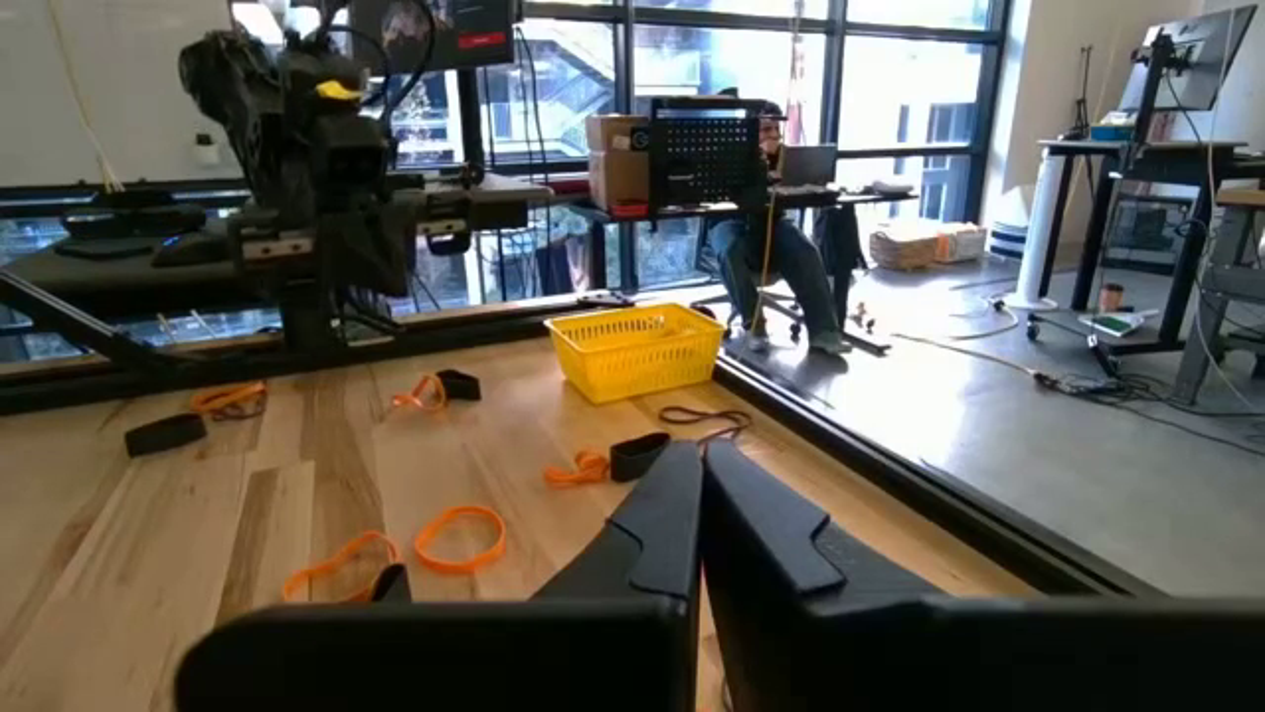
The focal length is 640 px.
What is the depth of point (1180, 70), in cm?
251.3
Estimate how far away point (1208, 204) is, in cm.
259.1
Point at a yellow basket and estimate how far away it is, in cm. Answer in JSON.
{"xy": [639, 349], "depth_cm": 58.7}
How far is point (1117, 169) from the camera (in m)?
2.900
